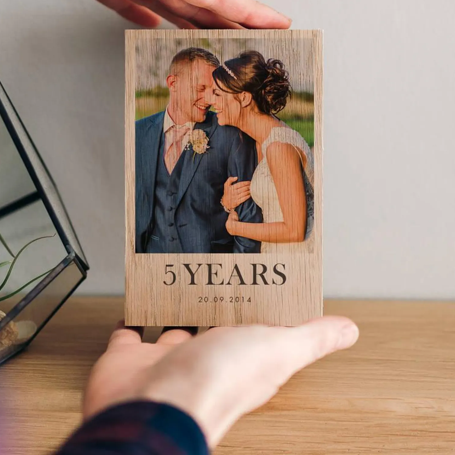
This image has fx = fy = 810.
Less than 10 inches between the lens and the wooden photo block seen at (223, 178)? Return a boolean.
false
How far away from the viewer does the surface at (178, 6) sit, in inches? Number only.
17.1
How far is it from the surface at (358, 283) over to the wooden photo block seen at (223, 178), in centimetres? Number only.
12.4
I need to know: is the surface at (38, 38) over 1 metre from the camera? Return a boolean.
false
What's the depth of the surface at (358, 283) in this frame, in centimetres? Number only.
47.8
